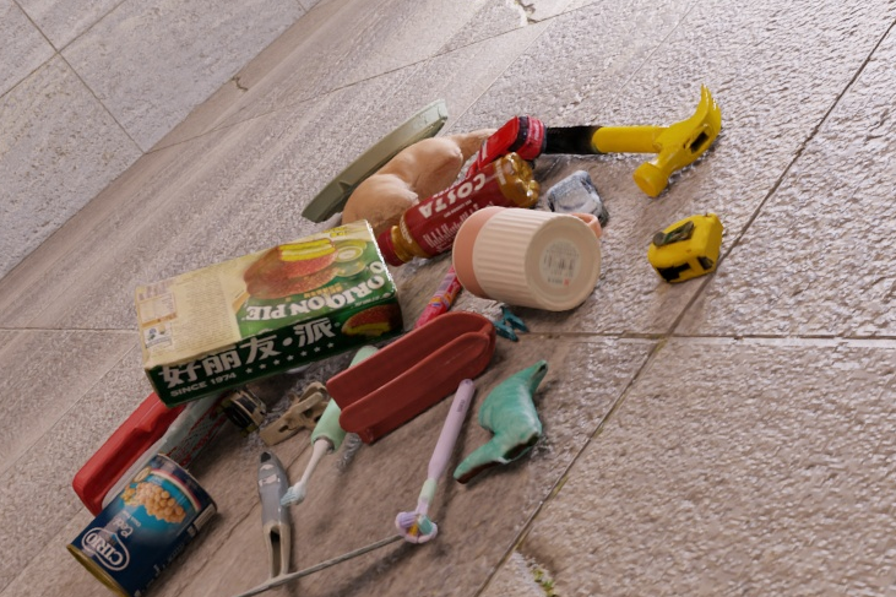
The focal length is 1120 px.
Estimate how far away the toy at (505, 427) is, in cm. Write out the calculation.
Edge pixels: (545, 361), (457, 481)
Actual size ~ 10.6 cm
Apparent size = sqrt((545 - 457)**2 + (481 - 361)**2) = 149 px
Distance = focal length * actual size / apparent size = 1120 * 10.6 / 149 = 79.7 cm
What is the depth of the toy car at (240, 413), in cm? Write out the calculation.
Edge pixels: (225, 393), (260, 424)
Actual size ~ 4.5 cm
Apparent size = sqrt((260 - 225)**2 + (424 - 393)**2) = 47 px
Distance = focal length * actual size / apparent size = 1120 * 4.5 / 47 = 107.2 cm
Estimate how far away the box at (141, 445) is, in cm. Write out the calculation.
Edge pixels: (207, 396), (97, 514)
Actual size ~ 15.8 cm
Apparent size = sqrt((207 - 97)**2 + (514 - 396)**2) = 161 px
Distance = focal length * actual size / apparent size = 1120 * 15.8 / 161 = 109.9 cm
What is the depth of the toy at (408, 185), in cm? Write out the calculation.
Edge pixels: (344, 224), (483, 128)
Actual size ~ 19.4 cm
Apparent size = sqrt((483 - 344)**2 + (224 - 128)**2) = 169 px
Distance = focal length * actual size / apparent size = 1120 * 19.4 / 169 = 128.6 cm
